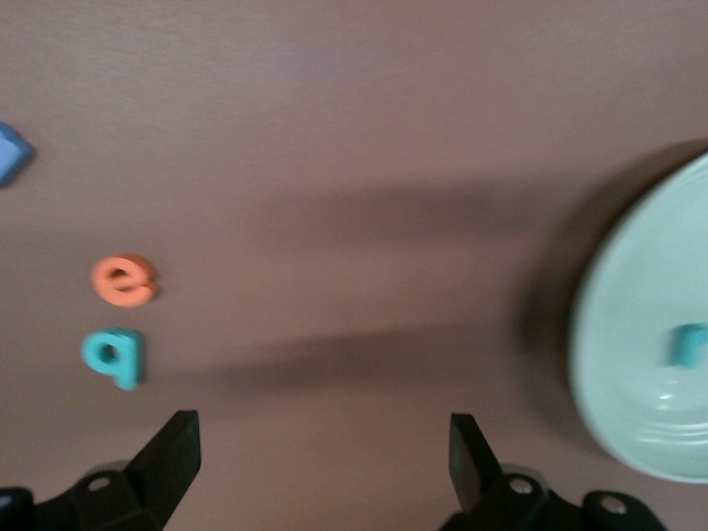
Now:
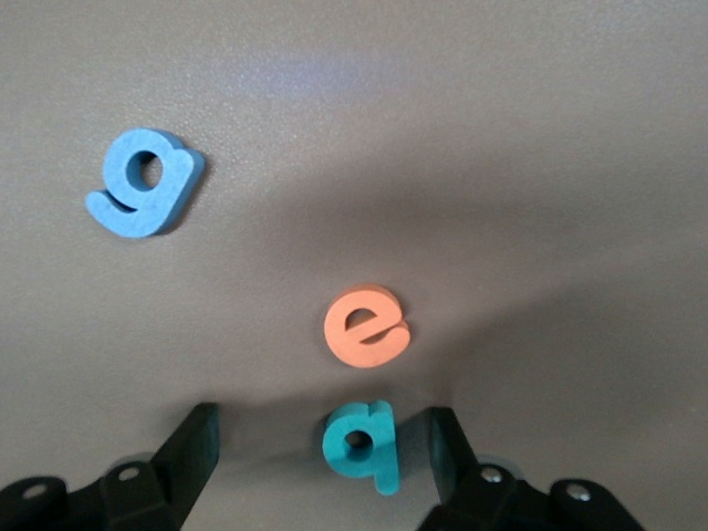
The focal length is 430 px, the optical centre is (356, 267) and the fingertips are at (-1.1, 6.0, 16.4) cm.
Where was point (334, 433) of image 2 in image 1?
[92, 342]
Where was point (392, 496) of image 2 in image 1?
[129, 391]
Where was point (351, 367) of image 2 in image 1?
[109, 304]
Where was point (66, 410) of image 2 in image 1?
out of view
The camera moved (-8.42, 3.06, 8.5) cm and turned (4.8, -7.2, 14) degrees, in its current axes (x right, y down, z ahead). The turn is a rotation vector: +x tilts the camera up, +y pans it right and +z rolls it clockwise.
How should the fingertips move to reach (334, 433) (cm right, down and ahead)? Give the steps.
Match in image 1: (92, 342)
Lens distortion: small
Without the rotation = (92, 342) rotated by (-4.8, 7.2, -14) degrees = (184, 427)
Parallax in x = 184 - 334 = -150 px
Pixels from centre = 184 - 356 = -172 px
Depth = (focal length * move right - pixels from centre * move ahead) / parallax = (430 * (-8.42) - (-172) * 8.5) / (-150) = (-3620.6 - (-1462)) / (-150) = -2158.6 / (-150) = 14.4 cm
Right of the camera = (x - centre x) * depth / focal length = (334 - 356) * 14.4 / 430 = -0.7 cm
Down from the camera = (y - centre y) * depth / focal length = (433 - 267) * 14.4 / 430 = 5.6 cm
Offset = (right, down, depth) - fingertips = (-0.7, 5.6, 14.4) - (-1.1, 6.0, 16.4) = (0.4, -0.4, -2.0) cm
If I closed now, would that point be between the fingertips? yes
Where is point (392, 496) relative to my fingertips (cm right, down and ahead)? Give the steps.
Match in image 1: (129, 391)
Lens distortion: small
Without the rotation = (129, 391) rotated by (-4.8, 7.2, -14) degrees = (227, 468)
Parallax in x = 227 - 392 = -165 px
Pixels from centre = 227 - 356 = -129 px
Depth = (focal length * move right - pixels from centre * move ahead) / parallax = (430 * (-8.42) - (-129) * 8.5) / (-165) = (-3620.6 - (-1096.5)) / (-165) = -2524.1 / (-165) = 15.3 cm
Right of the camera = (x - centre x) * depth / focal length = (392 - 356) * 15.3 / 430 = 1.3 cm
Down from the camera = (y - centre y) * depth / focal length = (496 - 267) * 15.3 / 430 = 8.1 cm
Offset = (right, down, depth) - fingertips = (1.3, 8.1, 15.3) - (-1.1, 6.0, 16.4) = (2.4, 2.1, -1.1) cm
If I closed now, would that point be between the fingertips? no
